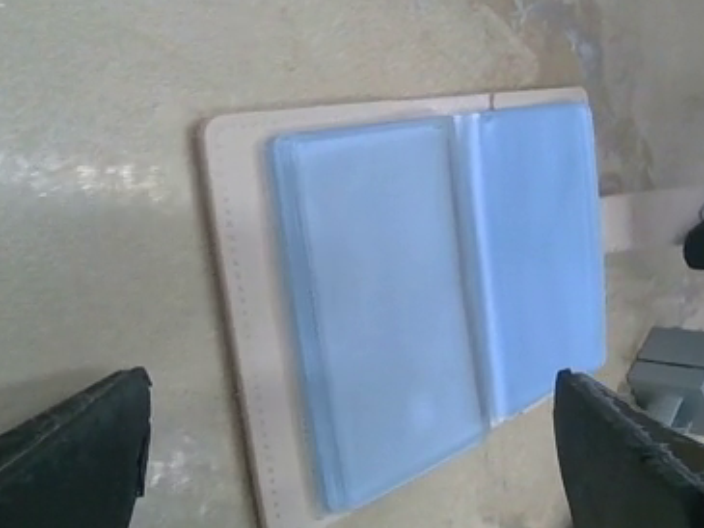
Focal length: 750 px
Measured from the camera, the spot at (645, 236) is 30.6 centimeters away.
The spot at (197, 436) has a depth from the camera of 17.1 centimeters.
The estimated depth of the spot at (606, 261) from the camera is 28.7 centimeters.
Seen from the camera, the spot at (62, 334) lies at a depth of 15.0 centimeters.
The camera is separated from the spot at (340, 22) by 19.4 centimeters.
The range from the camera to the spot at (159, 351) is 16.4 centimeters.
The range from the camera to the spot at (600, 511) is 11.5 centimeters.
